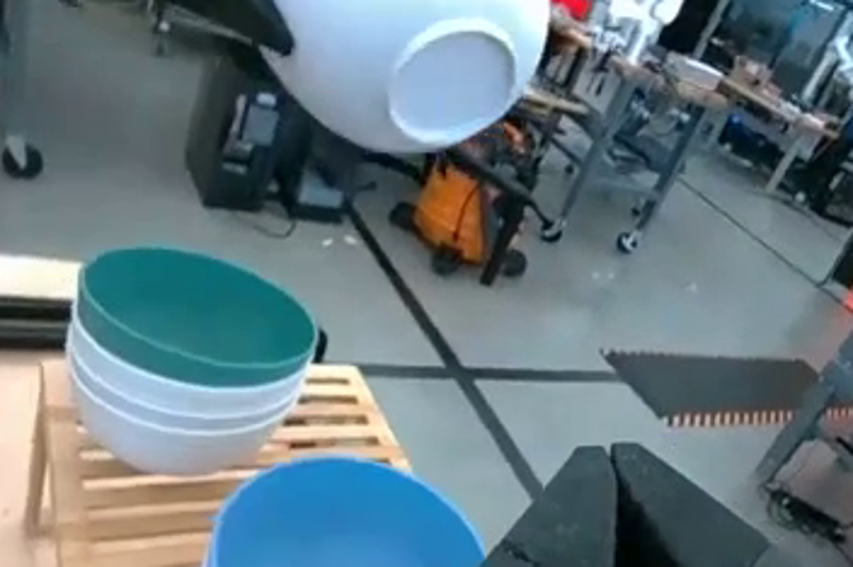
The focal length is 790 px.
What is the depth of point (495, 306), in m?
3.248
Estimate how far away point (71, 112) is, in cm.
323.4
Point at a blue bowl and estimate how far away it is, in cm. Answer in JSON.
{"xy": [347, 546], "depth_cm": 46.1}
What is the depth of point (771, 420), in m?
3.340
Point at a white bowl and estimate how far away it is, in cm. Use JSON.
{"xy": [153, 447], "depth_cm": 46.9}
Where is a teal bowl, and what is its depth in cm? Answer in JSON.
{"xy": [197, 321], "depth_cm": 56.4}
